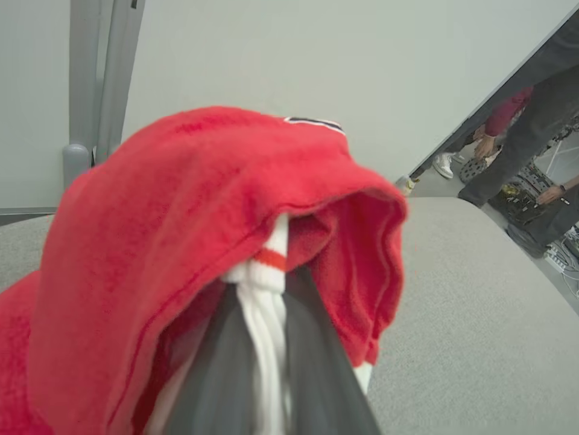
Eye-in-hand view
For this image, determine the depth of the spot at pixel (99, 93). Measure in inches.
16.4 inches.
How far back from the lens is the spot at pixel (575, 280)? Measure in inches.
87.3 inches.
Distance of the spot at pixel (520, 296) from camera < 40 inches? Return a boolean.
True
